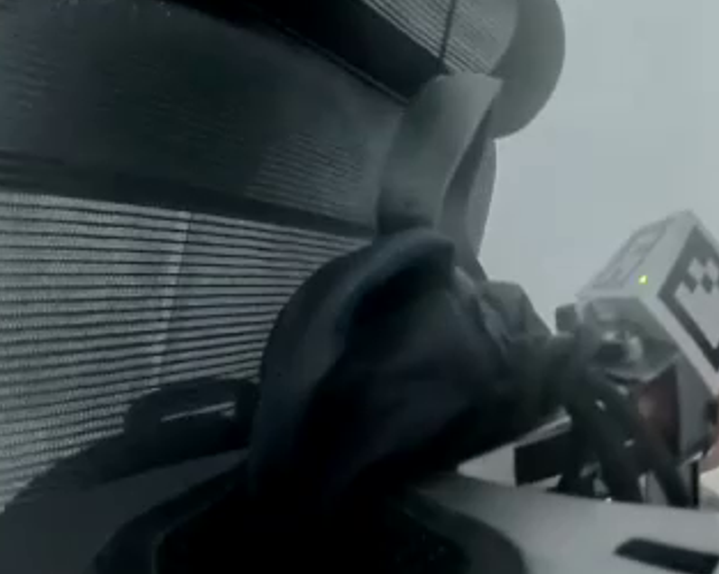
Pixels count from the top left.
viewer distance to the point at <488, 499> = 74mm.
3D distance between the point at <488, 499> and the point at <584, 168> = 826mm.
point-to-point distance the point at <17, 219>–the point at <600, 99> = 967mm.
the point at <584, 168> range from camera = 688mm.
